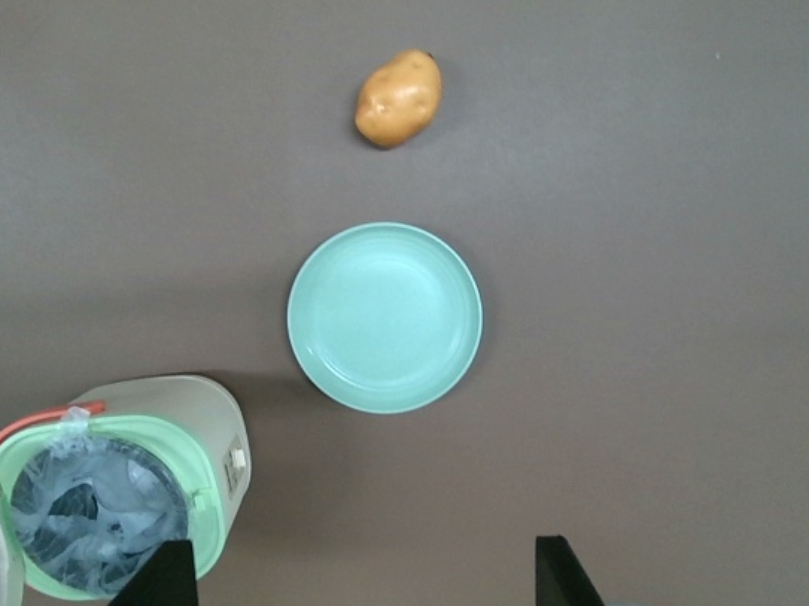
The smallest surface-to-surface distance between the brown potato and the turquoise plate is 7.5 cm.
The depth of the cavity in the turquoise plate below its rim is 1.3 cm.
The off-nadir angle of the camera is 9 deg.
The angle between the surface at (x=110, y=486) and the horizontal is 1 deg.
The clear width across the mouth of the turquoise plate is 18.6 cm.
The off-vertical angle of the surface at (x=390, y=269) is 88 deg.
